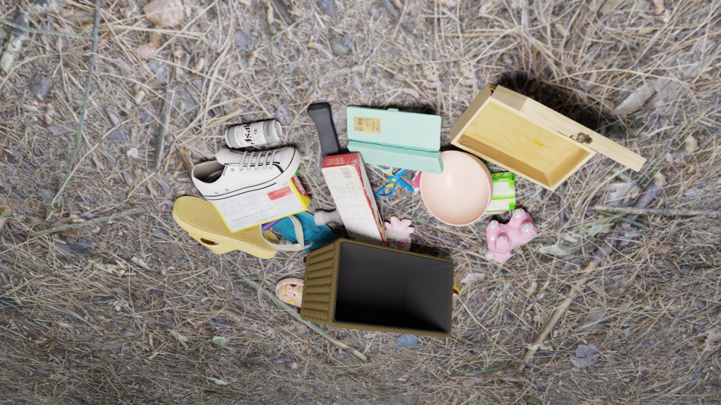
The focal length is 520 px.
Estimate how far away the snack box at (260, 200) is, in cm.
112.1
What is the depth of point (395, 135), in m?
0.956
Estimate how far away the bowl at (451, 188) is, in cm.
103.0
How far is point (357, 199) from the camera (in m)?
1.076
